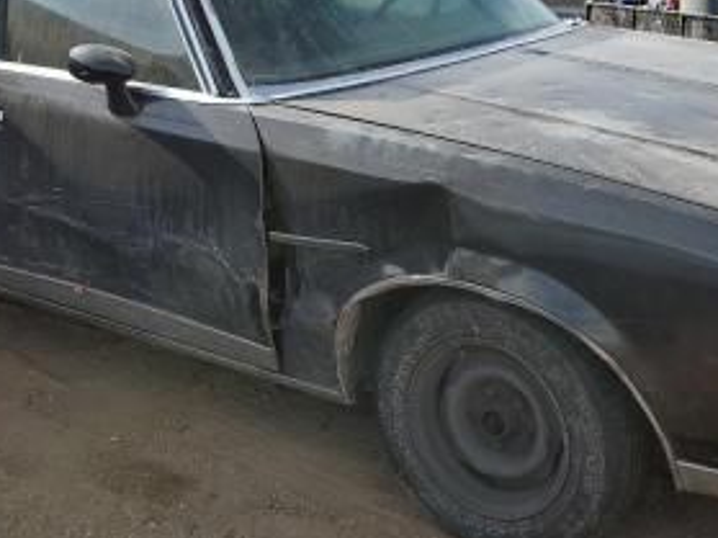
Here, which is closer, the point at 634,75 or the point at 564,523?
the point at 564,523

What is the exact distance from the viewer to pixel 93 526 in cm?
349

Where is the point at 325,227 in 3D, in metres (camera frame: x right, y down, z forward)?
(-0.08, -0.10, 3.23)

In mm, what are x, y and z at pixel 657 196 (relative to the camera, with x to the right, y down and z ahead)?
(644, -156, 2807)

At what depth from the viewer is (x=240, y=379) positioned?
4.32 m

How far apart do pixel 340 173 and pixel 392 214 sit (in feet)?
0.59

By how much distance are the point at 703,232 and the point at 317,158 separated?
0.98 metres

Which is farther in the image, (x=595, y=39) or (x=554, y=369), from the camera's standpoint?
(x=595, y=39)

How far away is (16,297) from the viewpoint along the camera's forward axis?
4144 millimetres

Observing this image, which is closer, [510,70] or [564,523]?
[564,523]

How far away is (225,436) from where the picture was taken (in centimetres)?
395

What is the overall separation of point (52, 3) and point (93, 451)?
1327mm

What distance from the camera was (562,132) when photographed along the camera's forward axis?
3.13 meters

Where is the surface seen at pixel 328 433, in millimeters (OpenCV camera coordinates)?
(-92, 490, 3956)

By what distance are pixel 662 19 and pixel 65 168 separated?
3.74 meters

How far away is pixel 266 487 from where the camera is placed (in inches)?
144

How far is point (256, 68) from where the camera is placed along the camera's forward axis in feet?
11.5

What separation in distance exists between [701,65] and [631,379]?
142cm

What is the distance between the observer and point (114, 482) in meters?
3.71

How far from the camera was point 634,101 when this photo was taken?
3.43 metres

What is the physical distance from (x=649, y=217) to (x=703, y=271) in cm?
17
